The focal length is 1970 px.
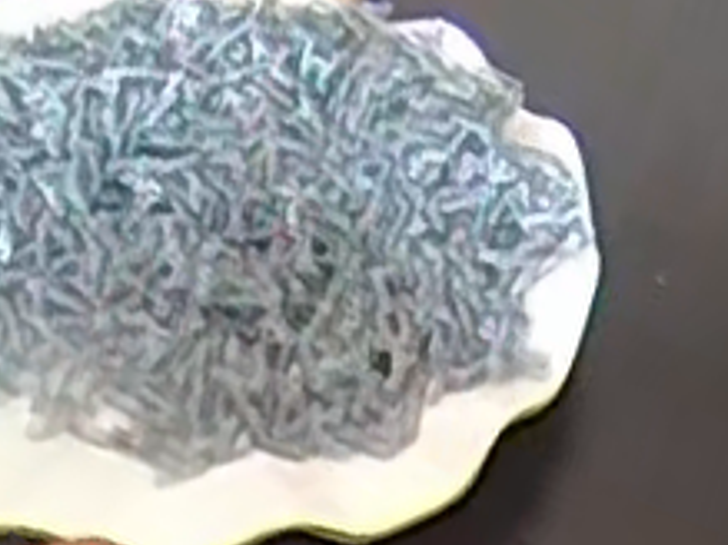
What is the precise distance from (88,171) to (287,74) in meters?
0.053

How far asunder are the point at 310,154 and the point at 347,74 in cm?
2.6

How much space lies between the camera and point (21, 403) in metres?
0.427

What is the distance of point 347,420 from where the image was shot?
16.12 inches

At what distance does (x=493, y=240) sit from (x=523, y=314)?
0.021 m

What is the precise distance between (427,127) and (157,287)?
73 millimetres

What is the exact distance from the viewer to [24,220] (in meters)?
0.452

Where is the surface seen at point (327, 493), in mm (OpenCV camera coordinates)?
(-7, 43, 389)

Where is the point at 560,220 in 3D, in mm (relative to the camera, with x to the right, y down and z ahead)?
(45, -12, 445)

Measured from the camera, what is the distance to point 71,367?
431mm

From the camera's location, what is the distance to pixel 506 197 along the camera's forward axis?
1.468ft

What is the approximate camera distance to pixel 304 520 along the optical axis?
1.246 ft

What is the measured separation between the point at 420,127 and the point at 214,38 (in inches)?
2.31

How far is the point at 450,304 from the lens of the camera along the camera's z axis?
1.403ft

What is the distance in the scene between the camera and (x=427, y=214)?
1.461 ft

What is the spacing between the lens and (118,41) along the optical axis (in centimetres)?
48.1

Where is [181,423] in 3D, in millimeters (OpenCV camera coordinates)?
(-38, 32, 417)

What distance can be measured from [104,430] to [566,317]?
0.101 meters
